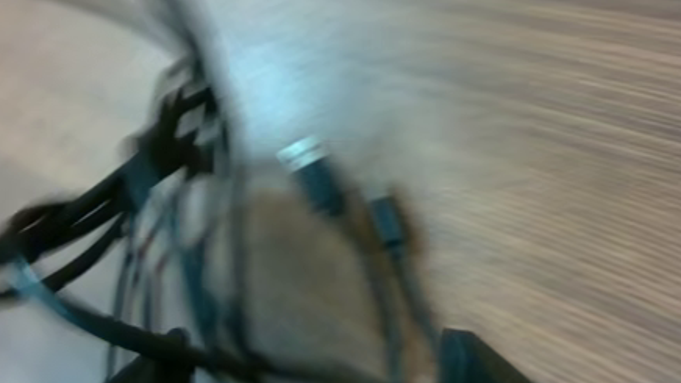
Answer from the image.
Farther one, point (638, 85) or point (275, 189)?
Point (275, 189).
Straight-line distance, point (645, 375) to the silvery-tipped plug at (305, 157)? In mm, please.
137 millimeters.
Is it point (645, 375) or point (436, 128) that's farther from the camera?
Point (436, 128).
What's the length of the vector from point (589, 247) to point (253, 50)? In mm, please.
163 millimeters.
